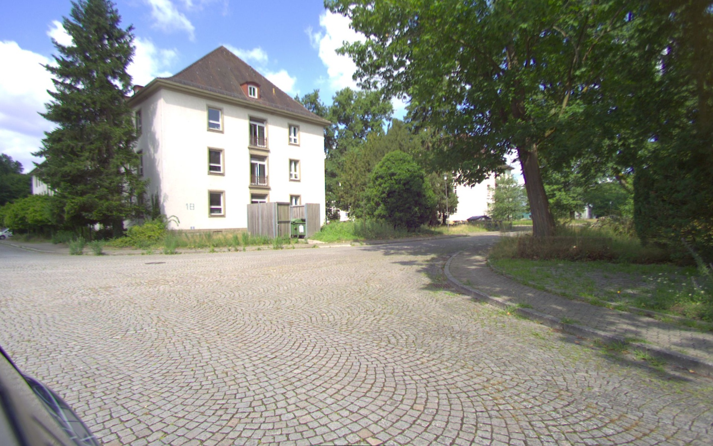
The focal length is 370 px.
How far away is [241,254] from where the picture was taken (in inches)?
723

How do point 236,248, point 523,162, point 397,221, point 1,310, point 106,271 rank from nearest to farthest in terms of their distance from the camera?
1. point 1,310
2. point 106,271
3. point 523,162
4. point 236,248
5. point 397,221

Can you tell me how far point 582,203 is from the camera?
237 feet

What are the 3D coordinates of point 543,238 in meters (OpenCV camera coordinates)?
(7.74, 0.64, 14.88)

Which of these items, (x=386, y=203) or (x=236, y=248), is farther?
(x=386, y=203)

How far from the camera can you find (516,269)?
10.1m

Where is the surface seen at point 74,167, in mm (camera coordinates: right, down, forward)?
(-17389, -3291, 23276)

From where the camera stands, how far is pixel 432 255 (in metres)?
16.1

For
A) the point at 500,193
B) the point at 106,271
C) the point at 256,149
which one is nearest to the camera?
the point at 106,271

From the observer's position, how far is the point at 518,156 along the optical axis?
14.3m

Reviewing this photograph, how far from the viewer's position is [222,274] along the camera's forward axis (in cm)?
1104

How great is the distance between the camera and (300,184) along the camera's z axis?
1499 inches

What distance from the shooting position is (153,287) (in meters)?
8.92

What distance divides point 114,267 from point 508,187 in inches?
2532

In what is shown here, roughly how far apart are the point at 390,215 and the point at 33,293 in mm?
24694

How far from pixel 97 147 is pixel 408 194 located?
2244 cm

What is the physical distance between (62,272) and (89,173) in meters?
19.2

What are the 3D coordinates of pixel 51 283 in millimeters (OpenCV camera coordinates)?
(-7849, 1581, 9712)

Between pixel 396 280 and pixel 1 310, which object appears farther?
pixel 396 280

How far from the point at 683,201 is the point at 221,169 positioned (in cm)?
3008

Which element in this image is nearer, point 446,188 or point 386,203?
point 386,203

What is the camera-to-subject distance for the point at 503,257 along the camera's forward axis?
1247 cm

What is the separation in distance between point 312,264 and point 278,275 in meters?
3.00
